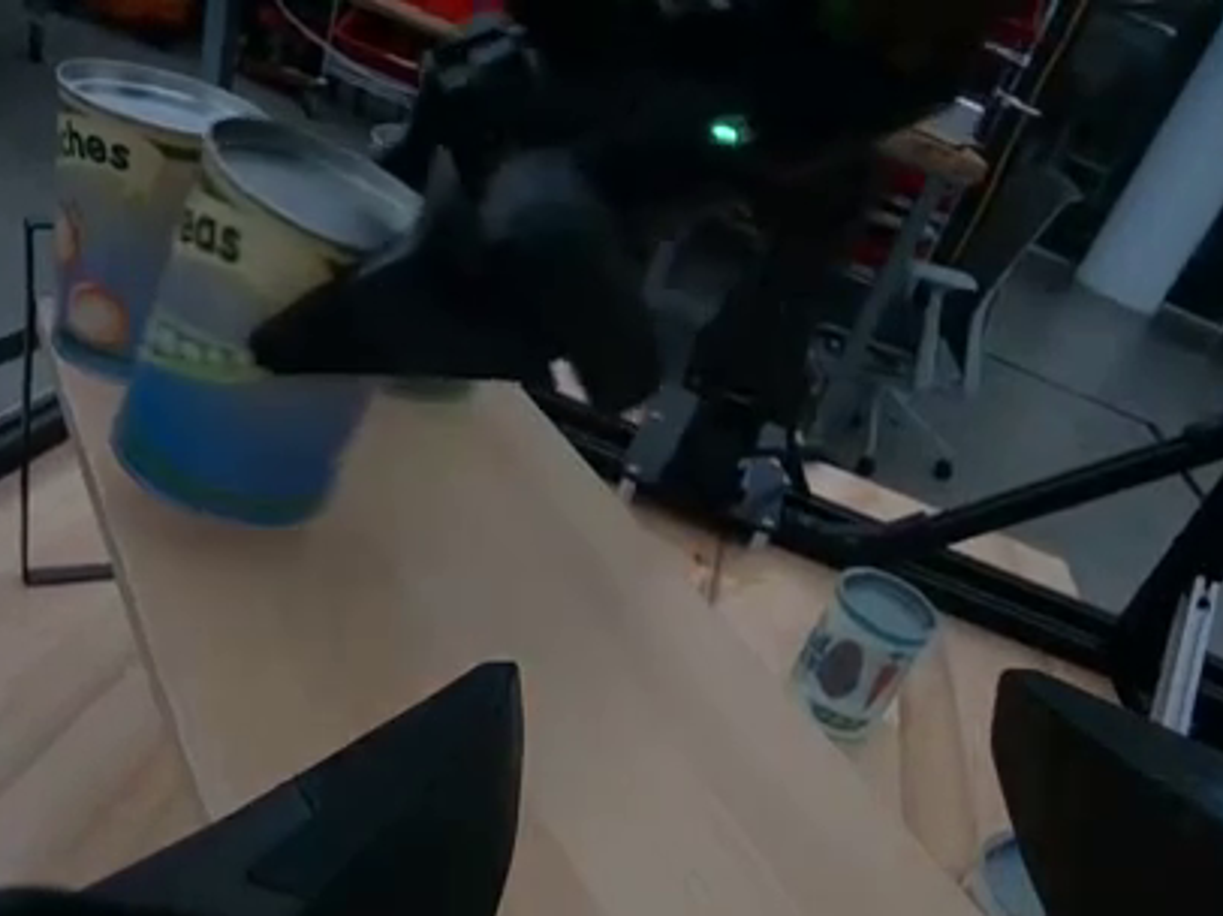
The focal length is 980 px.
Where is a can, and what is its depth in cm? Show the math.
Position in the image: (233, 432)
Opposite edges: (208, 514), (327, 144)
Size in pixels = √((327 − 208)² + (514 − 144)²) = 389 px
Actual size ≈ 11.6 cm
Distance = focal length × actual size ÷ size in pixels = 980 × 11.6 ÷ 389 = 29.2 cm
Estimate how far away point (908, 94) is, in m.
0.266
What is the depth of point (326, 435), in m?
0.301
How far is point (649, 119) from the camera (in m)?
0.250
